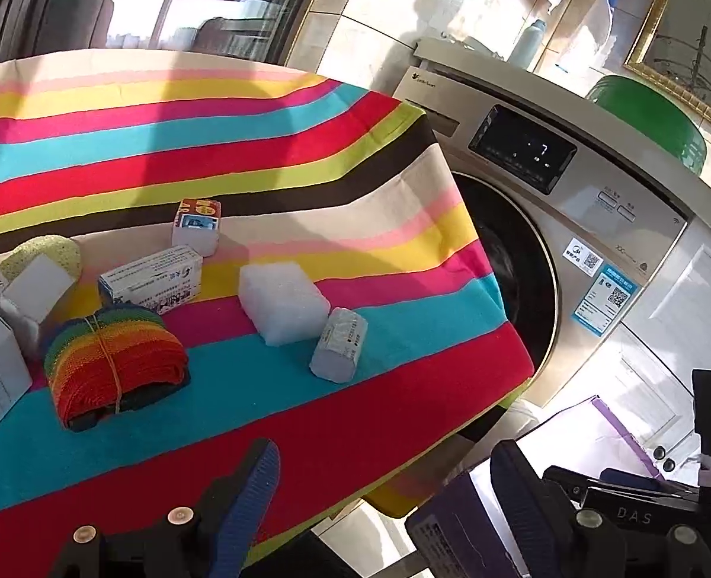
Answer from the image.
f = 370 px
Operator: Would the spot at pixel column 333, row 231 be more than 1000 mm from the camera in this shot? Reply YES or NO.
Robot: NO
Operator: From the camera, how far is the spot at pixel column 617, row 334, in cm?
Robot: 52.5 cm
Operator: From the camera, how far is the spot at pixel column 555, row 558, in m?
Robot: 0.052 m
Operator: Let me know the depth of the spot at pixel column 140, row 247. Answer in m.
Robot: 0.278 m
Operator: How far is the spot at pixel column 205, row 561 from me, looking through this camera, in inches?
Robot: 2.2 in
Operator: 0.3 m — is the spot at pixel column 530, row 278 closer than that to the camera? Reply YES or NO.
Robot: NO
